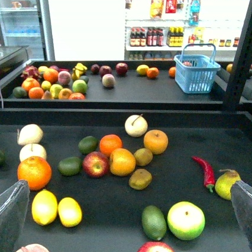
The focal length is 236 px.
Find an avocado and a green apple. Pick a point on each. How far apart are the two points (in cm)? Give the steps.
Avocado: at (154, 221), depth: about 56.1 cm
Green apple: at (185, 220), depth: about 54.9 cm
Gap across the image: about 7.2 cm
Depth gap = 56.1 - 54.9 = 1.2 cm
Straight-line distance = sqrt(gap across the image^2 + depth gap^2) = sqrt(7.2^2 + 1.2^2) = 7.3 cm
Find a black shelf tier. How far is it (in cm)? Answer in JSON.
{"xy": [97, 246], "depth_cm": 55.0}
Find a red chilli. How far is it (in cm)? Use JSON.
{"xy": [208, 174], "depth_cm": 73.7}
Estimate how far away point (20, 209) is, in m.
0.092
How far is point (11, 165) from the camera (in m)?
0.815
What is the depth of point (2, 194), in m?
0.084
